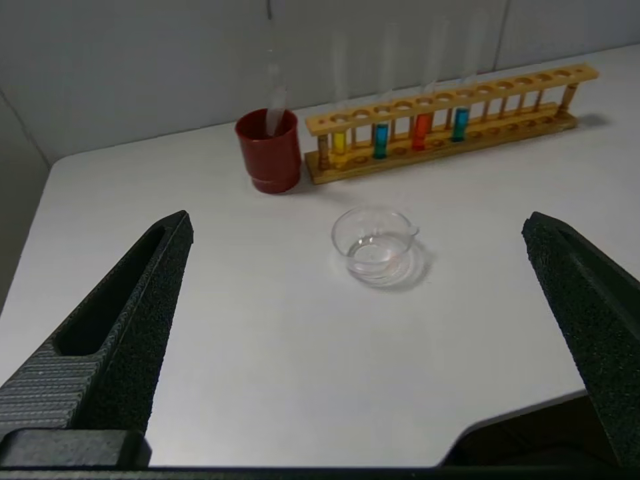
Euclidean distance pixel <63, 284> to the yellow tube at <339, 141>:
0.380 meters.
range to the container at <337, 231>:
0.517 meters.
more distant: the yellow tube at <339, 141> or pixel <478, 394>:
The yellow tube at <339, 141>.
